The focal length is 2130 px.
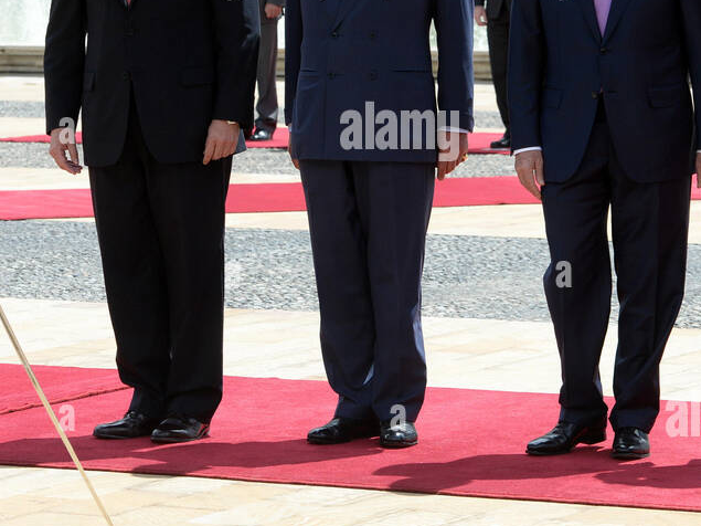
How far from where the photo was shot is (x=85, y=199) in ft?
40.5

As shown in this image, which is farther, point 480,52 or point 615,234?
point 480,52

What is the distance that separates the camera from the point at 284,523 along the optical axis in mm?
5357

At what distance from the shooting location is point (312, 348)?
7874mm

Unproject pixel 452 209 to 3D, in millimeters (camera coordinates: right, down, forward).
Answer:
(568, -299, 11901)

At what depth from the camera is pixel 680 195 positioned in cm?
623

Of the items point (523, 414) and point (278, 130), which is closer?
point (523, 414)

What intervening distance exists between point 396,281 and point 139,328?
82 centimetres

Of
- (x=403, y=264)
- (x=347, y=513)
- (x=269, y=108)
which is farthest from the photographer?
(x=269, y=108)

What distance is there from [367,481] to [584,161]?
1.15 metres

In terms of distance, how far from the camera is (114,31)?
6555 millimetres

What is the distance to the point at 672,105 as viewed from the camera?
6174 millimetres

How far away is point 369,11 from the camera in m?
6.48

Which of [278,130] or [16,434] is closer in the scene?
[16,434]

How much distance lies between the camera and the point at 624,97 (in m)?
6.16

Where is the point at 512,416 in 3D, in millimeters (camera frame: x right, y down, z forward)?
(505, 475, 6633)

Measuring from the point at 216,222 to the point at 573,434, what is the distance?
1.30 metres

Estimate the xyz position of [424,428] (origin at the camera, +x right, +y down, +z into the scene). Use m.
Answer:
(0.23, 0.50, 6.54)

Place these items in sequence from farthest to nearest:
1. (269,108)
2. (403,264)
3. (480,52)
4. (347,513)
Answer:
(480,52) → (269,108) → (403,264) → (347,513)

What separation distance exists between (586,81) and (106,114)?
4.85 ft

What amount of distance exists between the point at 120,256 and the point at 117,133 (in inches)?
15.7

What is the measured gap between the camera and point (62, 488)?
5808 mm

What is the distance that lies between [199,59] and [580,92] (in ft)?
3.89
